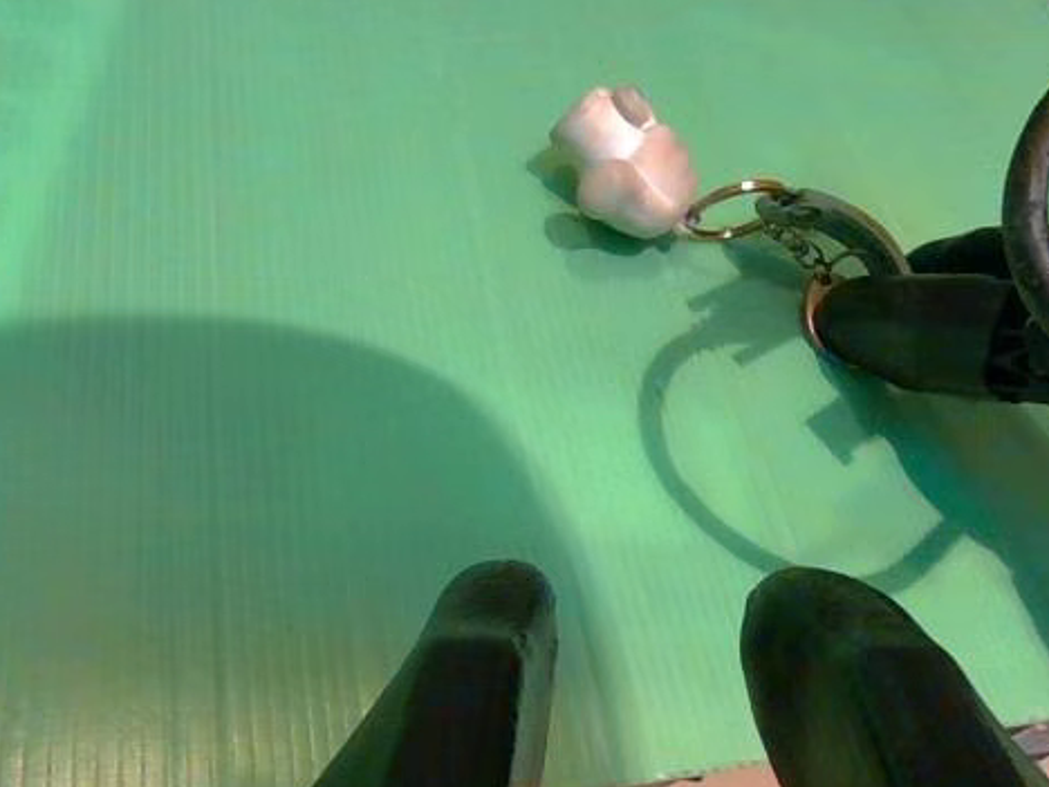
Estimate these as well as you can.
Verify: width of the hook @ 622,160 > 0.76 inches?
yes
